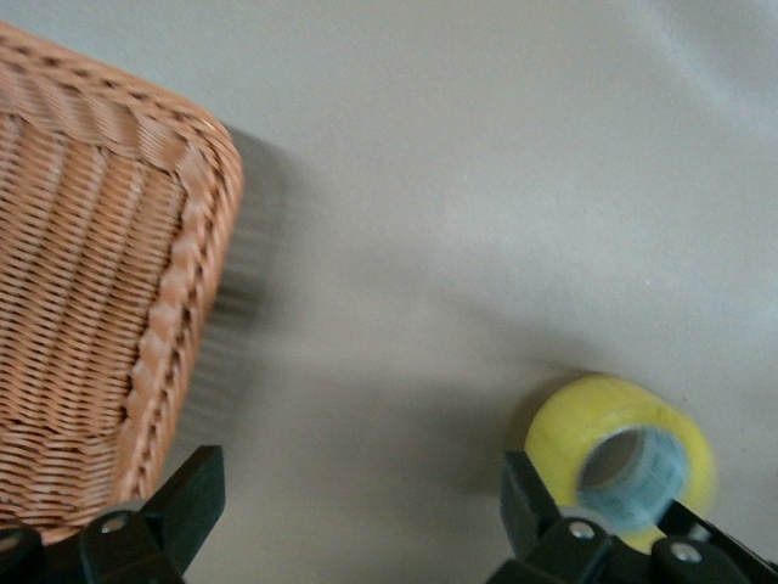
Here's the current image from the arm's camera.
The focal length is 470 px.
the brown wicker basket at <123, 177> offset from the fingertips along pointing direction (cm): 11
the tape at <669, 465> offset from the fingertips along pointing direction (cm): 16
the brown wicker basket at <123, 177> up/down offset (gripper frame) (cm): 12 up
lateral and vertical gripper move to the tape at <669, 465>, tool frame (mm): 204 right, 70 down
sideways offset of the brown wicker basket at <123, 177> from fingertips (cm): 14 left
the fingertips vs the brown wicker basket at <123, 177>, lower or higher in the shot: lower
